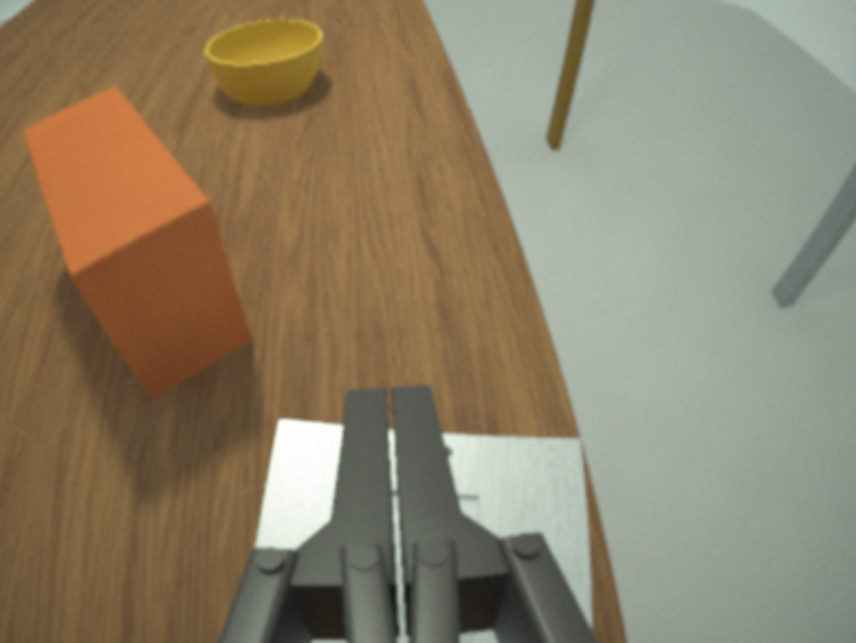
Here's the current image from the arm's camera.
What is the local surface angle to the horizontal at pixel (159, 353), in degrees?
roughly 90 deg
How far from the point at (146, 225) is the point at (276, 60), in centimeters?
roughly 25.6 centimeters
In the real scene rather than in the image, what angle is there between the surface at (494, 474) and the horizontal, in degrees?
roughly 0 deg
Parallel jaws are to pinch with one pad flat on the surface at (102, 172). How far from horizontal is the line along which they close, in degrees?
roughly 90 deg
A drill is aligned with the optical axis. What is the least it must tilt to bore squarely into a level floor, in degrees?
roughly 37 deg
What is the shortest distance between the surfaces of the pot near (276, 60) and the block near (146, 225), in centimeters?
roughly 12.6 centimeters
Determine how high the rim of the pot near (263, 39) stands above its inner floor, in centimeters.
roughly 4.3 centimeters
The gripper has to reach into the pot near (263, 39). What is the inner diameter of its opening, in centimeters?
roughly 10.1 centimeters
